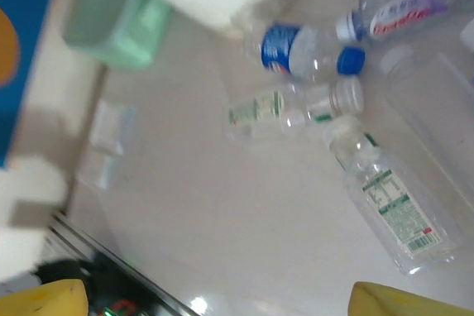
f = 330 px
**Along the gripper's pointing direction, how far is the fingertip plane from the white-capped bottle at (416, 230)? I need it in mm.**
148 mm

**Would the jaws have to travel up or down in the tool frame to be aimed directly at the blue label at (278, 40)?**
Up

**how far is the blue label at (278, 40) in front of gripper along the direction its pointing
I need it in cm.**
34.4 cm

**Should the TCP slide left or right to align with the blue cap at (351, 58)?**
Right

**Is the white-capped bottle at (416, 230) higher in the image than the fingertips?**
Yes

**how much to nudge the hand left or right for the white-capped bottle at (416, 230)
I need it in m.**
Right by 0.161 m

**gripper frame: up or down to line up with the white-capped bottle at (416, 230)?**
Down

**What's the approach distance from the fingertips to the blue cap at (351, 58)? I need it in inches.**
11.8 in

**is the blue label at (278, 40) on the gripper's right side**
Yes

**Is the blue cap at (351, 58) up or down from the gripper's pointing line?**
Up

